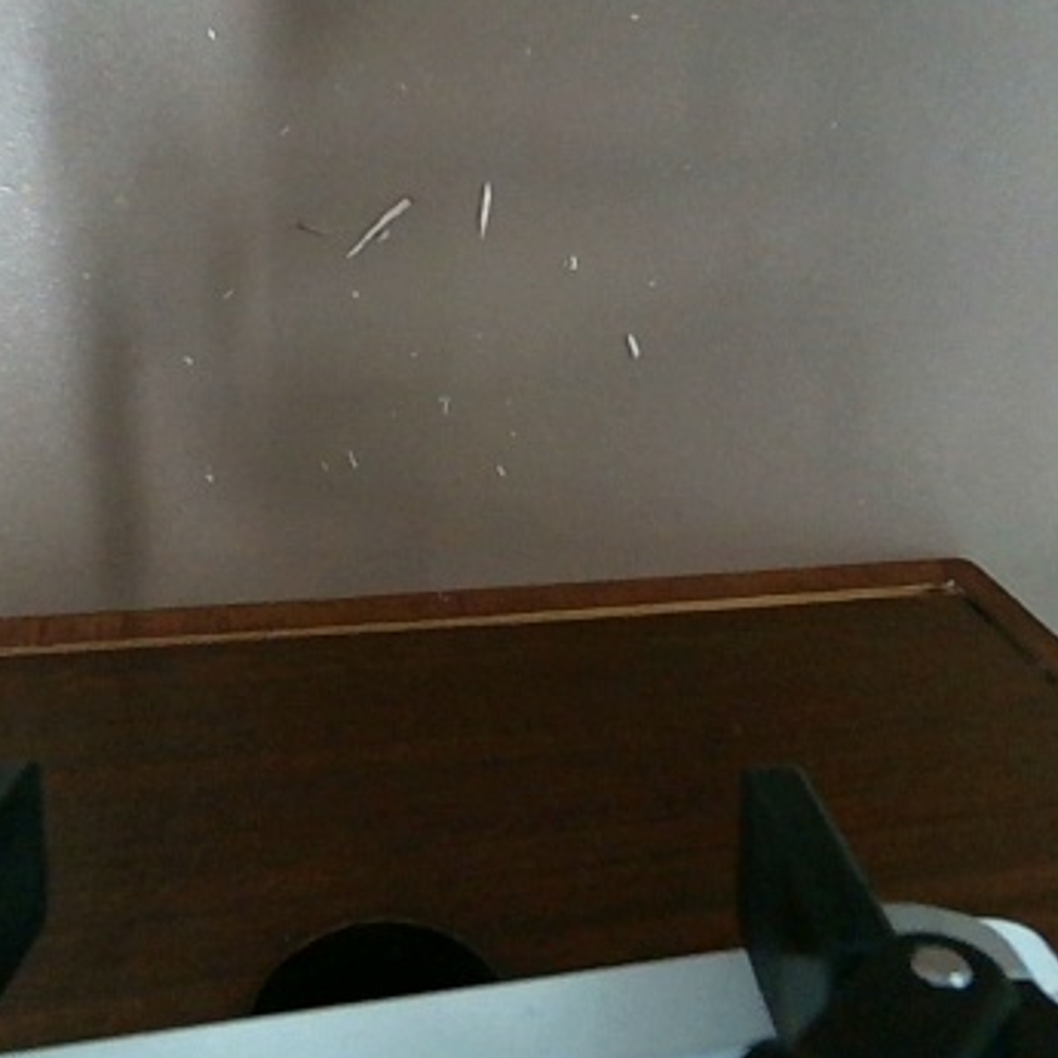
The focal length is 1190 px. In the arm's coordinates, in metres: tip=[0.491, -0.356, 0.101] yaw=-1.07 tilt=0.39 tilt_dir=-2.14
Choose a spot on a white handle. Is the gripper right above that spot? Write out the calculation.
White handle: pixel (522, 1016)
Going straight down, the gripper lands at: (320, 449)
Offset right in the picture ≈ 0.011 m
Offset up in the picture ≈ -0.006 m
Picture right, in the arm's axes = (cos(yaw), sin(yaw)) = (cos(-1.07), sin(-1.07)) = (0.480, -0.877)
Picture up, in the arm's axes = (-sin(yaw), cos(yaw)) = (0.877, 0.480)
Move = offset right × picture right + offset up × picture up = 0.011 × (0.480, -0.877) + (-0.006) × (0.877, 0.480) = (0.000, -0.013) m
New position = tip + move = (0.491, -0.356) + (0.000, -0.013) = (0.491, -0.369) m
Distance to move = √(0.000² + (-0.013)²) = 0.013 m
Lined up (within 0.02 m)? 0.013 < 0.02, so yes
